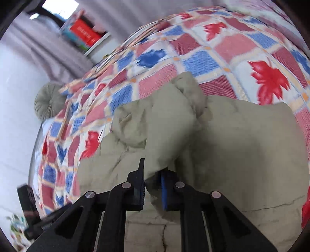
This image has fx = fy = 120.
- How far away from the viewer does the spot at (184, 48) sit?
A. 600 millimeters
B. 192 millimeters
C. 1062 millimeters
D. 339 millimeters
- D.
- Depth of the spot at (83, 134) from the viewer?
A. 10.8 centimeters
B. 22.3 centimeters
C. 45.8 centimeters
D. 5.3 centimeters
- C.
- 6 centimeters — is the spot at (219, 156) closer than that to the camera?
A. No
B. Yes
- A.
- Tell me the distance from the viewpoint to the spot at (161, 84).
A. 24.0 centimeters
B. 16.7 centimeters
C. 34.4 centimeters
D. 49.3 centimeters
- C.
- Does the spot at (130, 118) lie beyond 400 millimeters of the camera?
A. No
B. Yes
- A.
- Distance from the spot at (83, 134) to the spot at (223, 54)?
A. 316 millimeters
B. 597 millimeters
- B.
